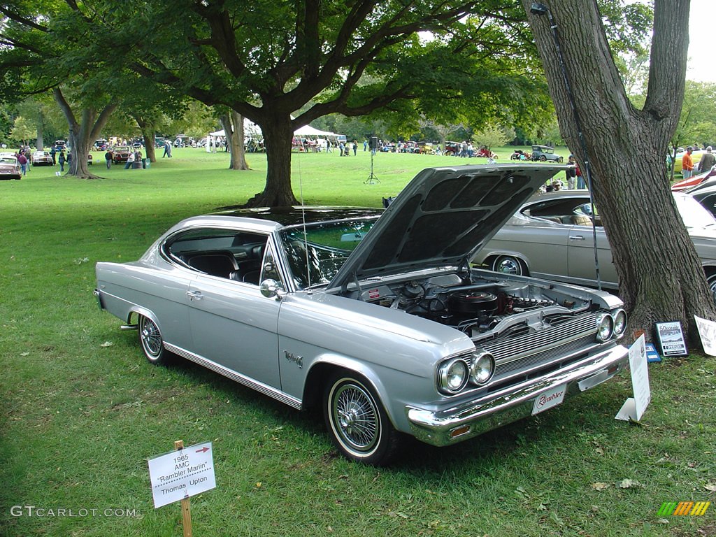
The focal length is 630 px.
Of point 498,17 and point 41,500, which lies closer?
point 41,500

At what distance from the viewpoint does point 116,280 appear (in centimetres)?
620

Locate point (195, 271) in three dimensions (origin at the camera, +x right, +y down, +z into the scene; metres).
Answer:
(-1.37, 0.03, 5.30)

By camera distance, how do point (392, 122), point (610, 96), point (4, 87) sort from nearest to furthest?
1. point (610, 96)
2. point (4, 87)
3. point (392, 122)

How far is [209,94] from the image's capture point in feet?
50.9

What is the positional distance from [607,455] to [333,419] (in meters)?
1.78

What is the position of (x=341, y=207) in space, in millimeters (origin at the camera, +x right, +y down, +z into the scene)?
(-154, -573, 5871)

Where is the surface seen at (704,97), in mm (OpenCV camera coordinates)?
(17015, -8396, 30812)

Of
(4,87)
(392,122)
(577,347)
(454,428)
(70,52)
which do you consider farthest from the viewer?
(392,122)

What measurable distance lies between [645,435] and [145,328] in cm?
440

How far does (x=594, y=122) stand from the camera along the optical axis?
18.6ft

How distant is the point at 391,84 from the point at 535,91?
3.75 meters

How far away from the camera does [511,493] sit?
143 inches

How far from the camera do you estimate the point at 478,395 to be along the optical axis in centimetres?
364

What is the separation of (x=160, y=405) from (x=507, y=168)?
10.8 feet

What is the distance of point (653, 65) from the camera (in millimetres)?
6000

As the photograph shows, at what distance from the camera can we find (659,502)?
11.6 feet

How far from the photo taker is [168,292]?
5.39 metres

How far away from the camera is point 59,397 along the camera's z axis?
521cm

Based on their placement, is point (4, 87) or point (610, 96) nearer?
point (610, 96)

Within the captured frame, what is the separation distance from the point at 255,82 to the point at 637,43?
940 centimetres

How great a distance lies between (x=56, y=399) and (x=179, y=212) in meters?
14.0

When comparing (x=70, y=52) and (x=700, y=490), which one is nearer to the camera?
(x=700, y=490)
